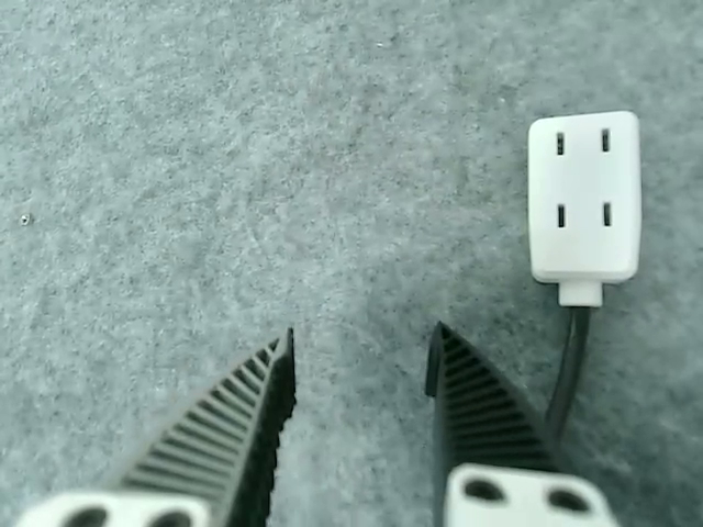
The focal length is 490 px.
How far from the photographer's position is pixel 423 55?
0.199 m

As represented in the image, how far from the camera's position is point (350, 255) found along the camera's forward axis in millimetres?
179

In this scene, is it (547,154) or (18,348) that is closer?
(547,154)

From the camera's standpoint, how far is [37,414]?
19.3cm

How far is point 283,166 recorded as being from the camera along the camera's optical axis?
0.654 ft

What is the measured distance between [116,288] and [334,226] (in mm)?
93

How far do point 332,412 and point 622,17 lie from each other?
0.176 metres

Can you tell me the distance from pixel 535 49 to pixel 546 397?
0.415 ft

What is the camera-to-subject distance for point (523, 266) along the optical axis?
0.162 meters

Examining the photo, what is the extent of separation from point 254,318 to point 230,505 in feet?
0.358

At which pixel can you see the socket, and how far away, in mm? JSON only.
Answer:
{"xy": [582, 197], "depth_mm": 143}

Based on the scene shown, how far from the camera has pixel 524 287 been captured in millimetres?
160

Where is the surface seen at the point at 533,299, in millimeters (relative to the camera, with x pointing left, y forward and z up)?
(-59, 158, -11)

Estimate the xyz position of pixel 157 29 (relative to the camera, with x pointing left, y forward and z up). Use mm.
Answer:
(93, 243, 115)

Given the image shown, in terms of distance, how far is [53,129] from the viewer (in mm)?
240

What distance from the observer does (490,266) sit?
0.165m

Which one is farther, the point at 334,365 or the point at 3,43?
the point at 3,43
